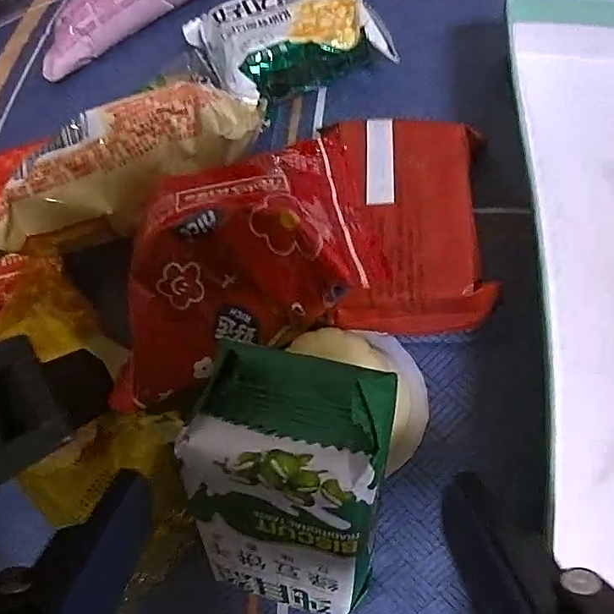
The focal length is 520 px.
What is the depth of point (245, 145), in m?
0.142
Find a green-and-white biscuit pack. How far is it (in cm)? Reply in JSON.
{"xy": [283, 496], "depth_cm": 10.0}
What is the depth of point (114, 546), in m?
0.088
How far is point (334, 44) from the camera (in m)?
0.170
